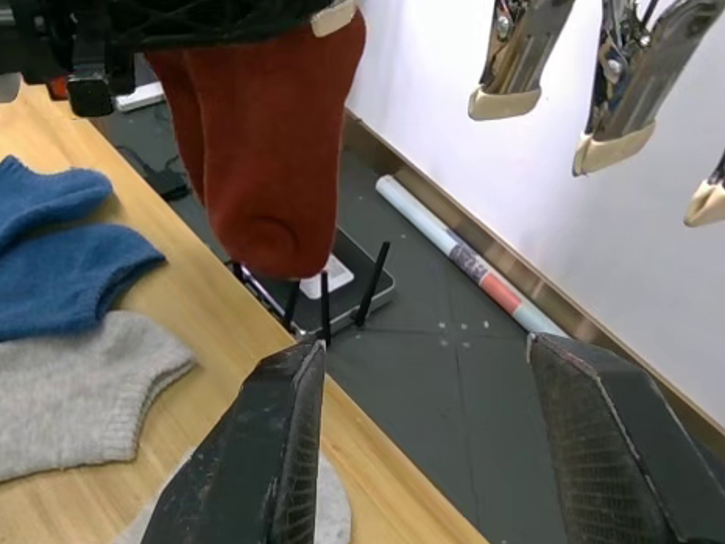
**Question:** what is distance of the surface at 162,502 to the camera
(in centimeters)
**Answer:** 7 centimeters

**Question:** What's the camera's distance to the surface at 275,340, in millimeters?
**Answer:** 373 millimeters

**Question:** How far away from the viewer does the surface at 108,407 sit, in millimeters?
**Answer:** 326 millimeters

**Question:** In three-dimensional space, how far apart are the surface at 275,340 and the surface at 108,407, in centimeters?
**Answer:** 10 centimeters

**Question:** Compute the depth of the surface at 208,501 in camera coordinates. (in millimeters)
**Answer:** 64 millimeters

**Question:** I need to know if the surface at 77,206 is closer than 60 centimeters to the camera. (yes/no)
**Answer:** yes

